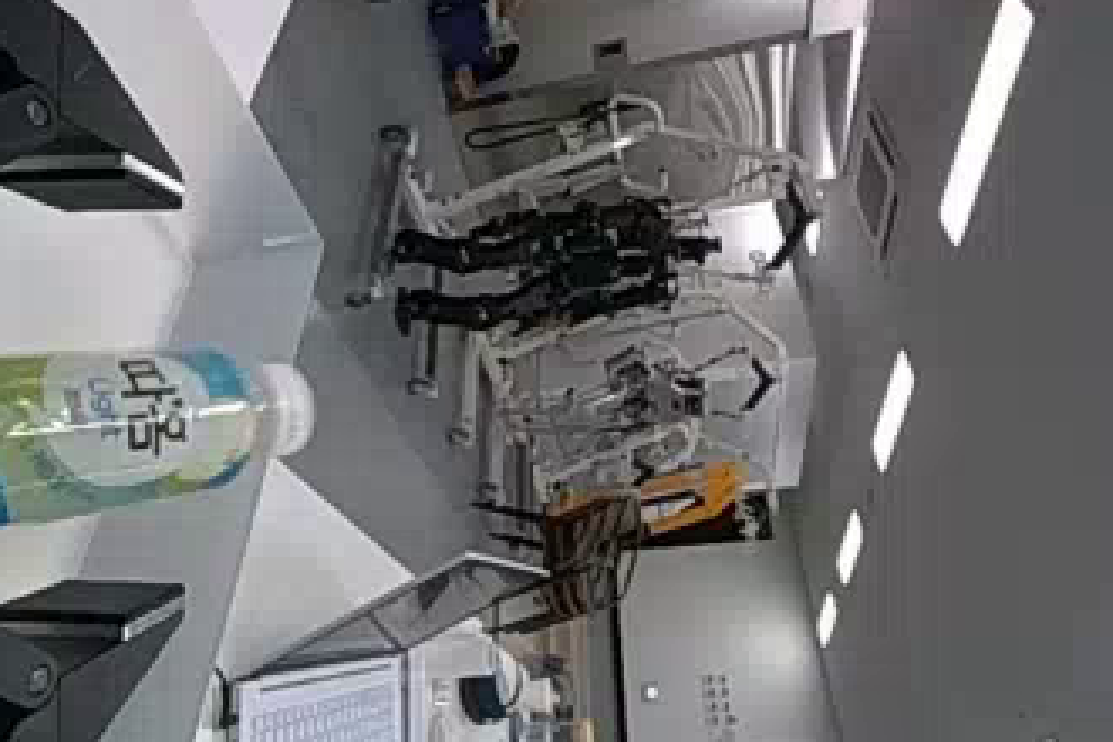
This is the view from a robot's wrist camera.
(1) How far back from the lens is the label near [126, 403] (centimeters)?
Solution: Estimated at 22.3 centimeters.
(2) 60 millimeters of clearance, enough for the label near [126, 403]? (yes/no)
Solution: Yes
